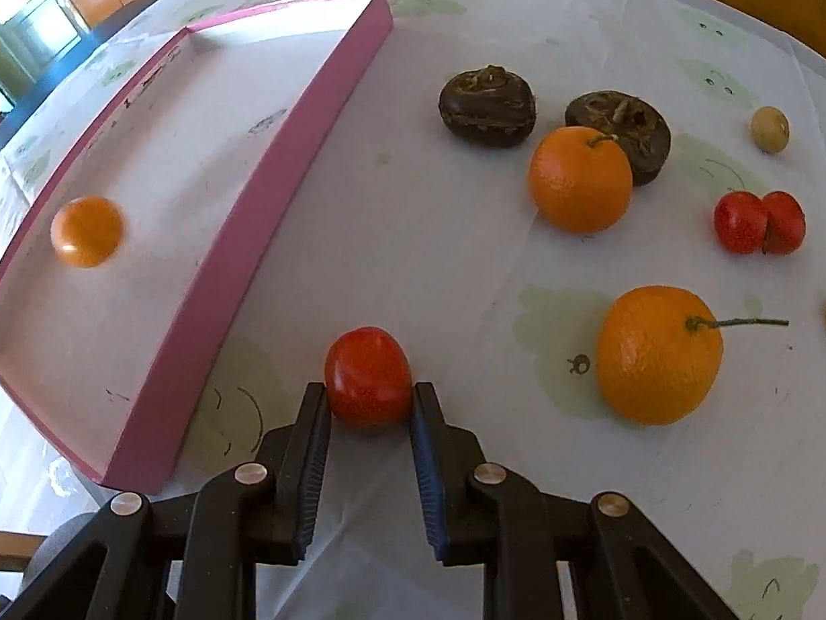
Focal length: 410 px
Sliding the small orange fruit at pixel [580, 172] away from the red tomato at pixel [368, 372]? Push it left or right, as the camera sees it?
right
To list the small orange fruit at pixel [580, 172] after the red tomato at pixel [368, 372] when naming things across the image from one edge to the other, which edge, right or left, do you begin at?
left
